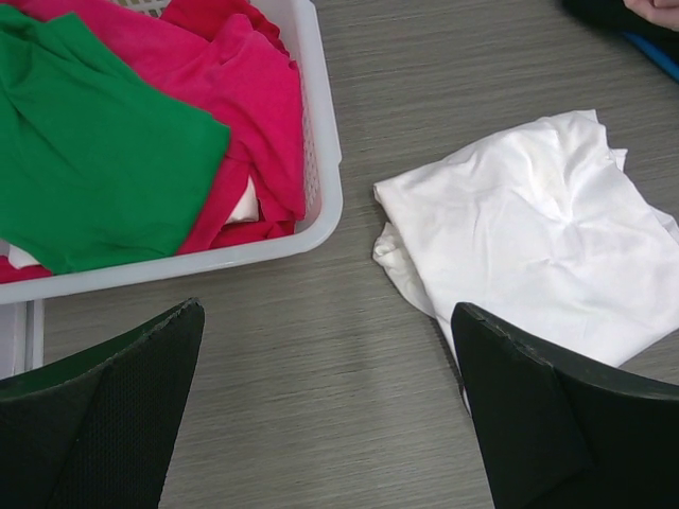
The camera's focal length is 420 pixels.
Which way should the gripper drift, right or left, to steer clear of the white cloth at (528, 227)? left
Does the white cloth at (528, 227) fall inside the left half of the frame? no
